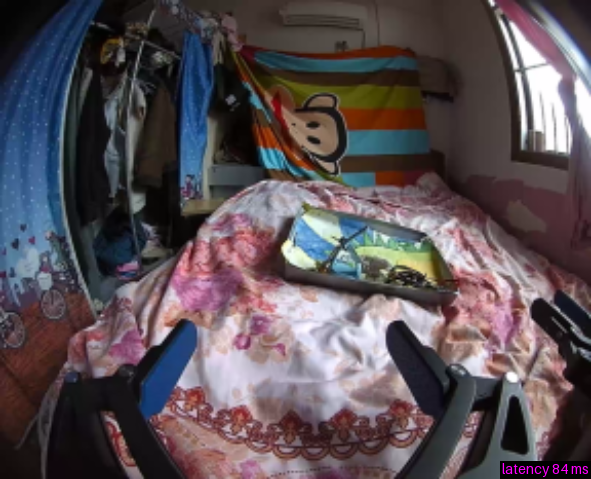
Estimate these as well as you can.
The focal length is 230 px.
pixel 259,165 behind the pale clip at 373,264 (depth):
955 mm
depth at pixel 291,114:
1470 mm
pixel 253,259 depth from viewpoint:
444 mm
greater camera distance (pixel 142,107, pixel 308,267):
pixel 142,107
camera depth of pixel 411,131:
1479 mm
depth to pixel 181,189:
1019 mm
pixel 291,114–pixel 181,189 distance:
1023 mm
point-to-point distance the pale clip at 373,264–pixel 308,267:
119 mm
